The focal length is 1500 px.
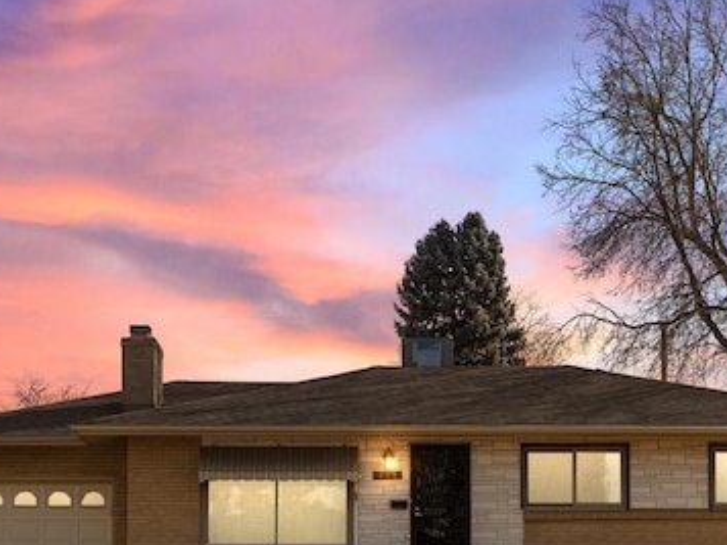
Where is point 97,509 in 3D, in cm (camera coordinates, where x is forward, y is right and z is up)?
(2659, -473, -421)

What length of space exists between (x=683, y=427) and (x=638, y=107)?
12523 millimetres

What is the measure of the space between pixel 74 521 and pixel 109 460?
1269 millimetres

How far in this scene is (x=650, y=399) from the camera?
2602cm

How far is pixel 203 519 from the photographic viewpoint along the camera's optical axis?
2450 centimetres

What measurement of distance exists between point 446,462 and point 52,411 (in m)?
7.84

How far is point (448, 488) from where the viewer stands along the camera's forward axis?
2504cm

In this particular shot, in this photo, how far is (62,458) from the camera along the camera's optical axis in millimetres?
26382

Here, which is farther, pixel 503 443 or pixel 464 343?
pixel 464 343

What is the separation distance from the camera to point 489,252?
55.7m

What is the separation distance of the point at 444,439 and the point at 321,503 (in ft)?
7.53

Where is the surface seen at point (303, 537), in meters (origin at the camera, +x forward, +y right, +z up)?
(24.75, -1.00, -4.39)

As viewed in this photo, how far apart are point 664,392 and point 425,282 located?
29.0m

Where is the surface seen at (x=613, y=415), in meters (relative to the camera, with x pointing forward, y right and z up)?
(24.85, 4.14, -2.37)

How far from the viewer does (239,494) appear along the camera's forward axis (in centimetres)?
2482

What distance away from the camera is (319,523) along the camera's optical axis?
81.3 feet

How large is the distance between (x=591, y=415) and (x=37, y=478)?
9.75 metres

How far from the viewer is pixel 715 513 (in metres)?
24.8

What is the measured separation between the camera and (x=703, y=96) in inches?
1370

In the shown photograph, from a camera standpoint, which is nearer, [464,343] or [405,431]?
[405,431]
